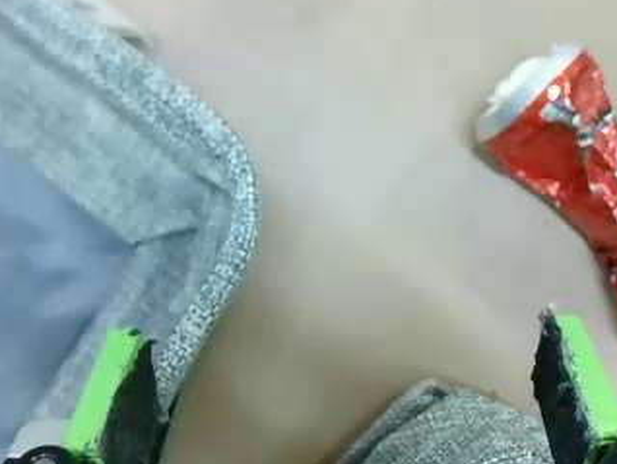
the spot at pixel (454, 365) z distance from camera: 272 mm
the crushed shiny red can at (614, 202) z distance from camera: 236 mm
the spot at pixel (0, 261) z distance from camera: 247 mm
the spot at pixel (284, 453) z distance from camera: 263 mm
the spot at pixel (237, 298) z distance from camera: 262 mm
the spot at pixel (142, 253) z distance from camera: 249 mm
